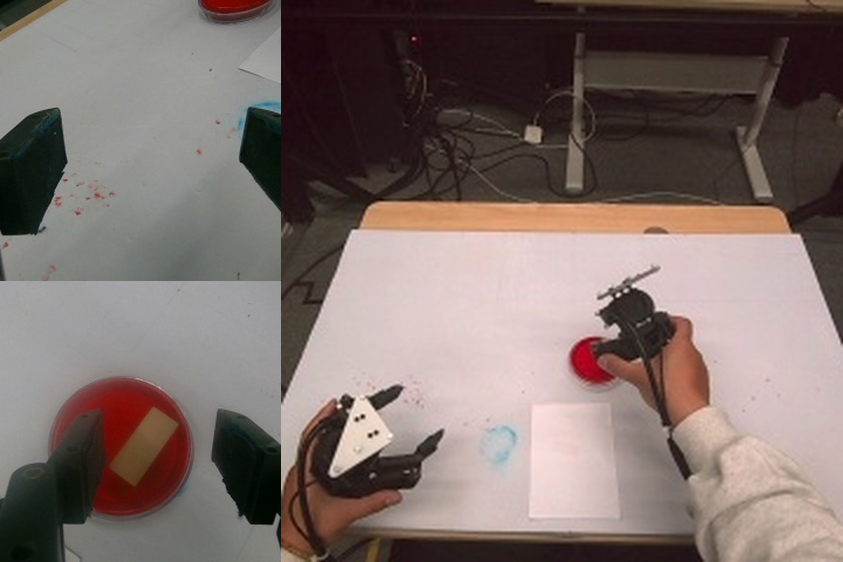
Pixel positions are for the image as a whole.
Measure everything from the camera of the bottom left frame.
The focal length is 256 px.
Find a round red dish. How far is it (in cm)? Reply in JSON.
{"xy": [122, 448], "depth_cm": 13.7}
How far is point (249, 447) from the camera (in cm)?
7.7
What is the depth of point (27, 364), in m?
0.164
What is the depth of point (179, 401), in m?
0.162
